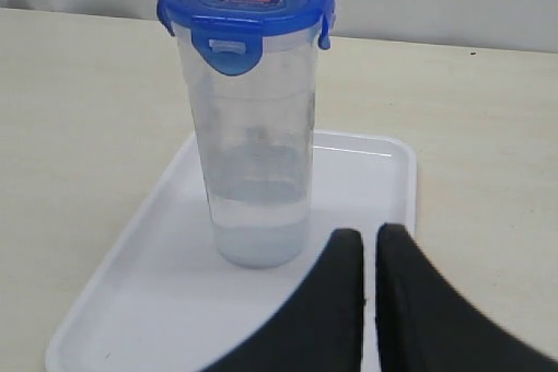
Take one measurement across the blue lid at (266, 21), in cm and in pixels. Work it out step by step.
Real size ≈ 8.8 cm
Opposite edges: (161, 21), (333, 21)
Size in pixels = 333 - 161 = 172 px
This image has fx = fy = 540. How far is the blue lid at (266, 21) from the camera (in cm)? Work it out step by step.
Distance = focal length · real size / size in pixels = 540 · 8.8 / 172 = 27.6 cm
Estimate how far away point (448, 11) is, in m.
0.69
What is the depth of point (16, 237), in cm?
38.7
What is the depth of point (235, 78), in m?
0.28
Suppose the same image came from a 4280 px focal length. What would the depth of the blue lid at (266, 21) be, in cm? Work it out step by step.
Distance = focal length · real size / size in pixels = 4280 · 8.8 / 172 = 219.0 cm
